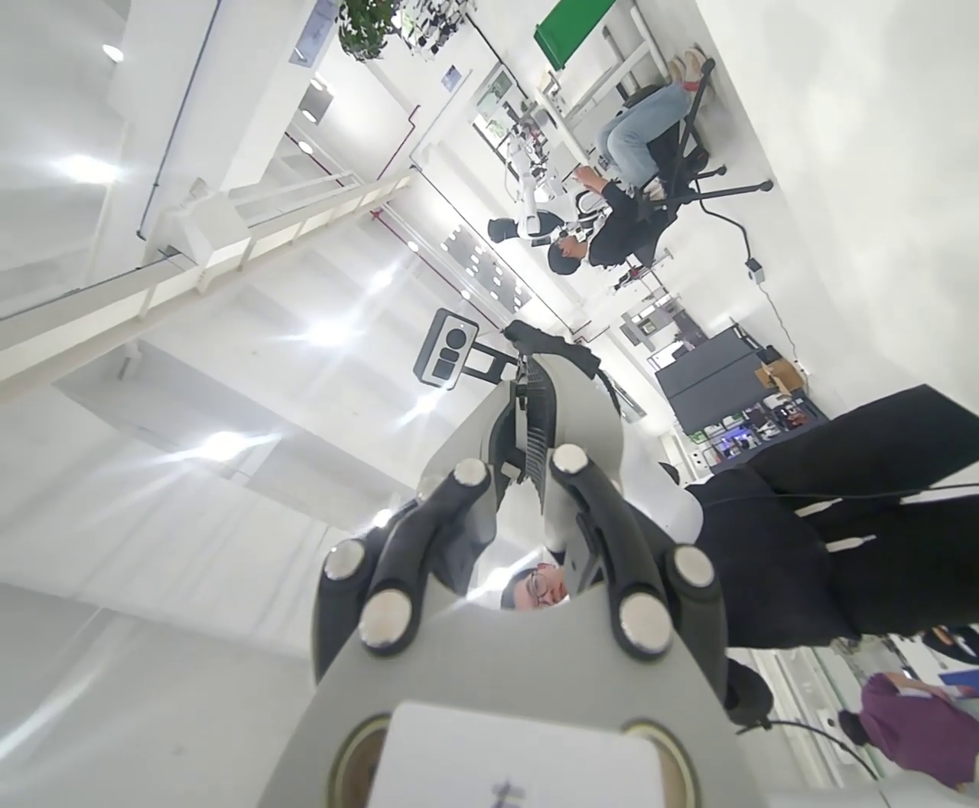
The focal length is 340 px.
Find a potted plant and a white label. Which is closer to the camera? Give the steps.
Potted plant: at (365, 21), depth ≈ 381.4 cm
White label: at (440, 758), depth ≈ 4.3 cm
Comparison: 4.3 < 381.4
Closer to the camera: white label
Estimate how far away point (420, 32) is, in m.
5.185
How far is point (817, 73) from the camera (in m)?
0.199
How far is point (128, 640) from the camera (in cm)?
320.1
